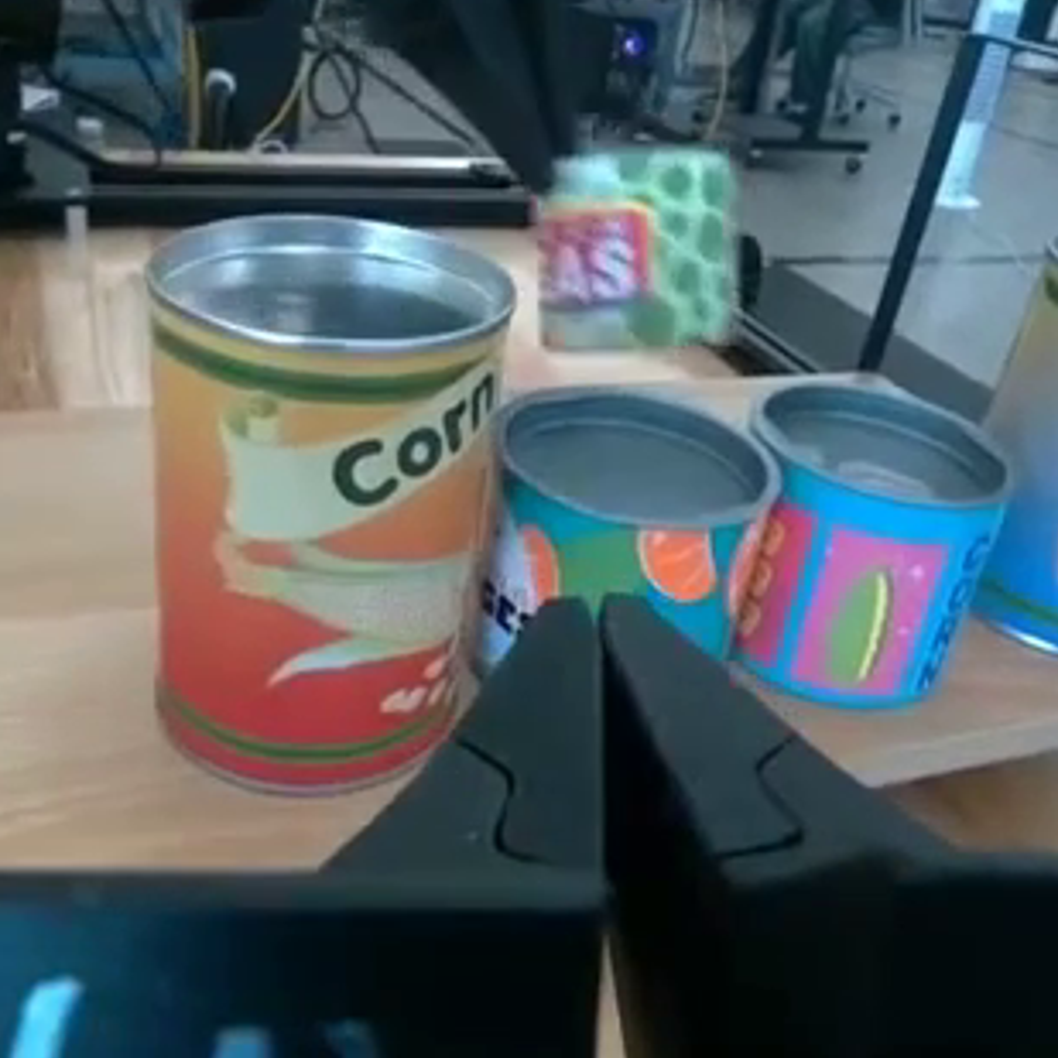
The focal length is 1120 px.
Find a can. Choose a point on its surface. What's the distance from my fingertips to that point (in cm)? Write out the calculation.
Where the fingertips would meet: pixel (574, 655), depth ≈ 10.9 cm
Can: pixel (330, 573), depth ≈ 20.3 cm
Forward = object depth − fingertip depth = 20.3 − 10.9 = 9.4 cm
Right of the fingertips ≈ -3.5 cm
Down from the fingertips ≈ 0.1 cm
Total distance = √(forward² + right² + down²) = √(9.4² + (-3.5)² + 0.1²) = 10.0 cm
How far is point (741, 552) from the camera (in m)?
0.24
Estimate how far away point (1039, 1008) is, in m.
0.04
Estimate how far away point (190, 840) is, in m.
0.21
